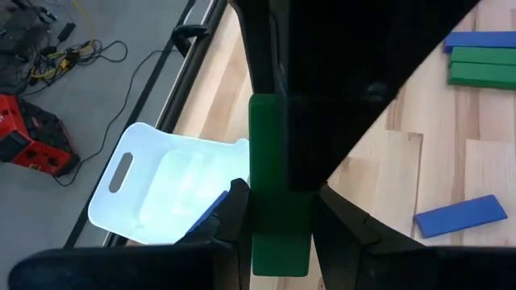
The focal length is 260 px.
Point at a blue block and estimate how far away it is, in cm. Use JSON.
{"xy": [477, 212], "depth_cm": 25.7}
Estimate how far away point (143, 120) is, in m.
1.675
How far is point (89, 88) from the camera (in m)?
1.983
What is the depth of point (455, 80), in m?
0.320
